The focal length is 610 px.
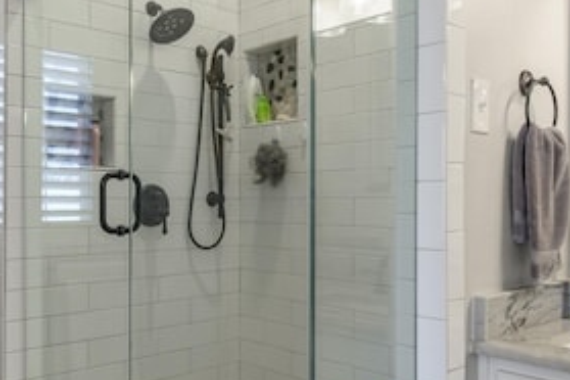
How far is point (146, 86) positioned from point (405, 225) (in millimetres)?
1319

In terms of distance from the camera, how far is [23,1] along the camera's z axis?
230 cm

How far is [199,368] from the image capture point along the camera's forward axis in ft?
8.22

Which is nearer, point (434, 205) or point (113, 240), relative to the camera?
point (434, 205)

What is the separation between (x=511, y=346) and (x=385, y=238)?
1.29ft

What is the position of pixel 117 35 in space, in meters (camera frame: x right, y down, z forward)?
(-0.67, -0.60, 2.39)

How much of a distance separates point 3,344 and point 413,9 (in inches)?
72.1

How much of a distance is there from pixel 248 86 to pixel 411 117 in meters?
1.27

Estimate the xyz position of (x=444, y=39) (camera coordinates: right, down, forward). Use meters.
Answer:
(0.37, -0.35, 1.51)

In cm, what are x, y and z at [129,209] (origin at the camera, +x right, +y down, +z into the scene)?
(-62, 8, 238)

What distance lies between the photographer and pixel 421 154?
5.03 ft

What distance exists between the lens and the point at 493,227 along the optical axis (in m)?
1.67

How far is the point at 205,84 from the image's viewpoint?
2643 millimetres

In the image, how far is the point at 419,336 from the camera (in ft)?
5.00

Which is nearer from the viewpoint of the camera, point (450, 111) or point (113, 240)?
point (450, 111)

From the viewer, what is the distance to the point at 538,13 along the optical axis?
1.88 metres

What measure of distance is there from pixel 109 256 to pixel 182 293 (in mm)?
348

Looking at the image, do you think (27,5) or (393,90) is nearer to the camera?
(393,90)

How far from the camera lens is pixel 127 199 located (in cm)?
238

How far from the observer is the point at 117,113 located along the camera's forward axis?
237 cm

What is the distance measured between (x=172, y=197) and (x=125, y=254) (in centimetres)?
31
